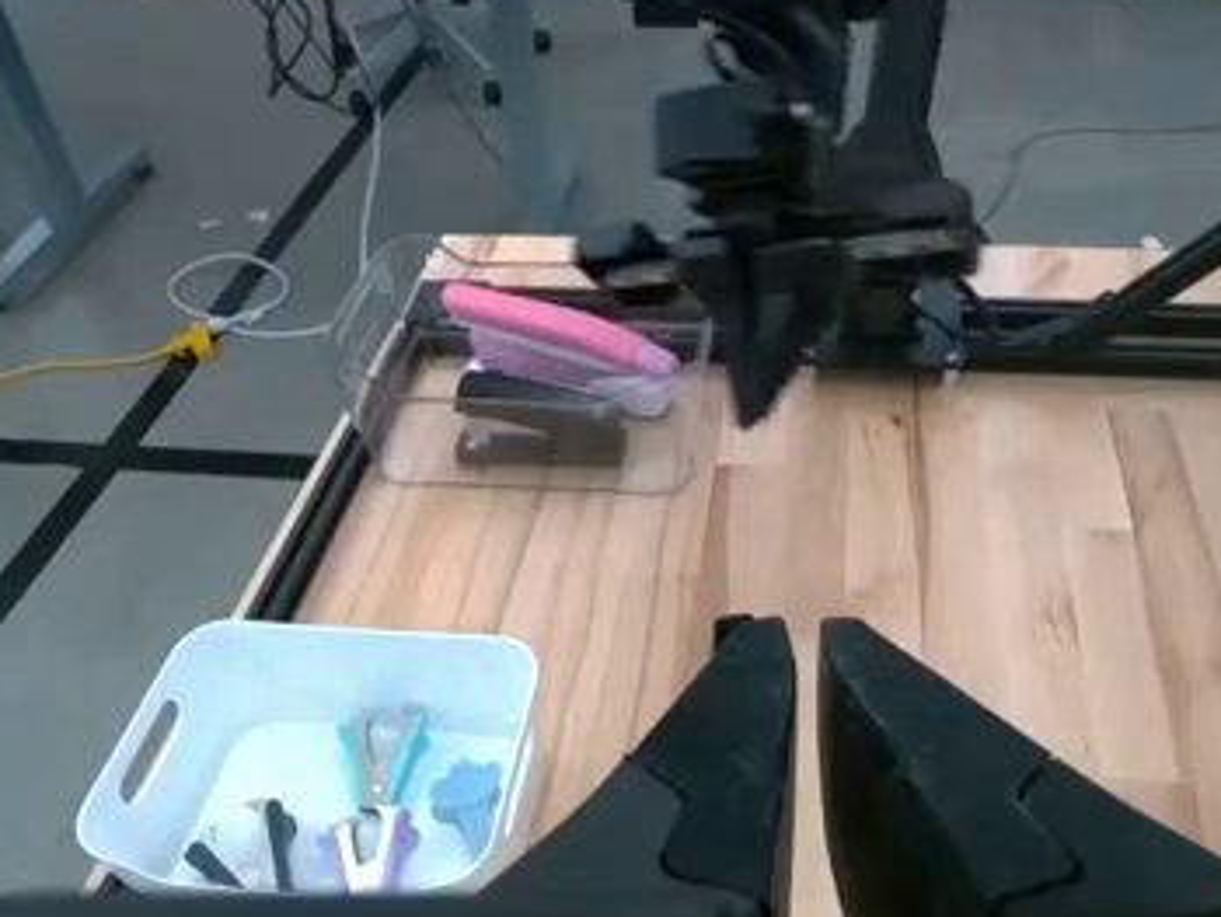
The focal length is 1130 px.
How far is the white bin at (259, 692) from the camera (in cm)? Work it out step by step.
Physical size ≈ 11.5 cm
Edges: (306, 629), (306, 852)
Size in the image = 852 - 629 = 223 px
Distance from the camera = focal length × physical size / size in the image = 1130 × 11.5 / 223 = 58.3 cm
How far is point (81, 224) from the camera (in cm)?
283.5
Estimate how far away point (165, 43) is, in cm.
376.9
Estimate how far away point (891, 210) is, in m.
0.478
